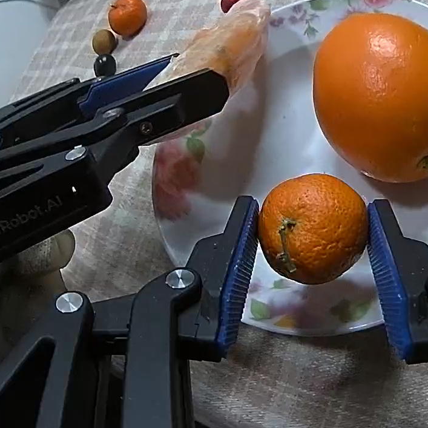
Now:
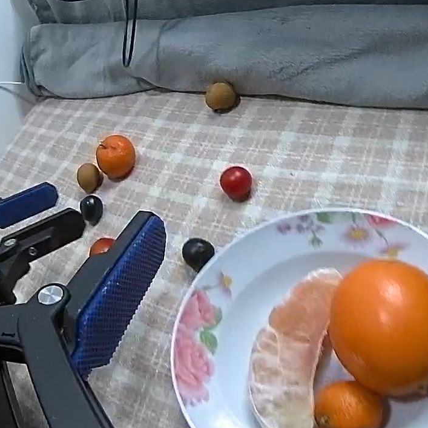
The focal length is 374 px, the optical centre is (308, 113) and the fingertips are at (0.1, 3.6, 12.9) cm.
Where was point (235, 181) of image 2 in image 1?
out of view
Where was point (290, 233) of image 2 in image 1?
[284, 26]
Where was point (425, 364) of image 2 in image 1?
out of view
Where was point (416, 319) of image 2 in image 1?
[414, 73]
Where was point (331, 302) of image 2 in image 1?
[313, 75]
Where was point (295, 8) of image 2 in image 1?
out of view
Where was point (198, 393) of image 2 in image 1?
[179, 206]
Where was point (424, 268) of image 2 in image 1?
[424, 25]
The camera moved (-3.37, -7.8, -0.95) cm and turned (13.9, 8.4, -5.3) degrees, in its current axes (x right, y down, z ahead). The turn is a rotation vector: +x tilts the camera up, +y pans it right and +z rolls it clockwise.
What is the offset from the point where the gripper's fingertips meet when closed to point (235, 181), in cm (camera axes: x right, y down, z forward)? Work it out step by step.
In image 1: out of view, so can't triangulate
Depth ≈ 28.3 cm
Right of the camera = (x - centre x) × depth / focal length = (235 - 308) × 28.3 / 374 = -5.5 cm
Down from the camera = (y - centre y) × depth / focal length = (181 - 113) × 28.3 / 374 = 5.1 cm
From the fingertips = (right, down, depth) - fingertips = (-5.5, 5.1, 28.3) - (0.1, 3.6, 12.9) = (-5.6, 1.5, 15.4) cm
Would closing now pinch that exact spot? no
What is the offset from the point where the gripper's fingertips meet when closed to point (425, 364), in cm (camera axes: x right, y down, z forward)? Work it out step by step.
In image 1: out of view, so can't triangulate
Depth ≈ 13.4 cm
Right of the camera ≈ 5.3 cm
Down from the camera ≈ 11.2 cm
From the fingertips = (right, down, depth) - fingertips = (5.3, 11.2, 13.4) - (0.1, 3.6, 12.9) = (5.2, 7.6, 0.5) cm
Would closing now pinch that exact spot? no
